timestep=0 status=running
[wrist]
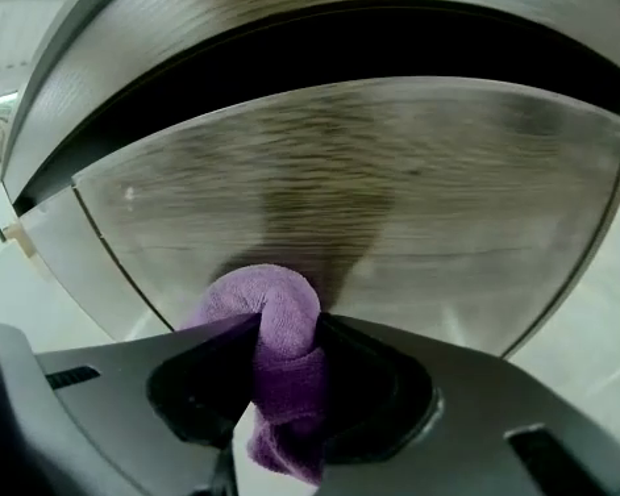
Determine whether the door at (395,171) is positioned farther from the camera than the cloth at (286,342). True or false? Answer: false
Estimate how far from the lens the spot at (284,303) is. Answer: 3.8 inches
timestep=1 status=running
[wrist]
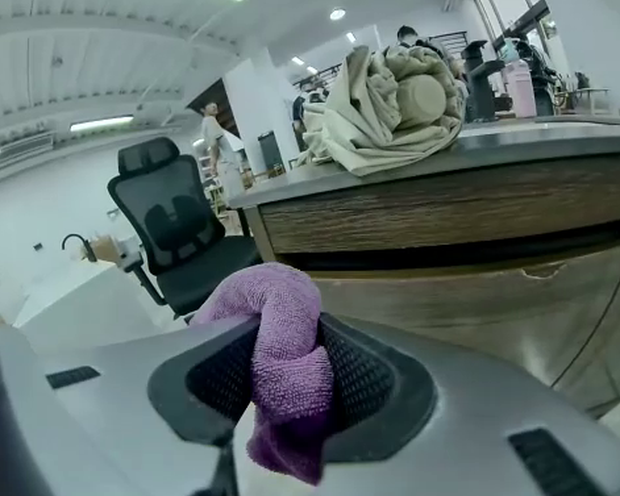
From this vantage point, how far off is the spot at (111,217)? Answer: 115.9 inches
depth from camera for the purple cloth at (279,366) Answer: 3.4 inches
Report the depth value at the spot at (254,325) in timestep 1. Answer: 3.5 inches
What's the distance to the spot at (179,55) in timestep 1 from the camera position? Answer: 67.8 inches
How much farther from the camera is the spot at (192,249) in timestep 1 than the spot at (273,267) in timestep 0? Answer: 35.0 inches
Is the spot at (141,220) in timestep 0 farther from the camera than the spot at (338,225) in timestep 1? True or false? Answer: false
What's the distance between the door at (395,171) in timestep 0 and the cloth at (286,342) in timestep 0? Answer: 3.4 inches
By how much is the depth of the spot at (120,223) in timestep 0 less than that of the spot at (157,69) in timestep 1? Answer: 64.9 inches
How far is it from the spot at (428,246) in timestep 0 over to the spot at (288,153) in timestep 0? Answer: 2.9 inches
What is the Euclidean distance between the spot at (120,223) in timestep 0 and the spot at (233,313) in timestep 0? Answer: 4.1 inches
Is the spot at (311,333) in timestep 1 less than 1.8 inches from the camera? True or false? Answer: false
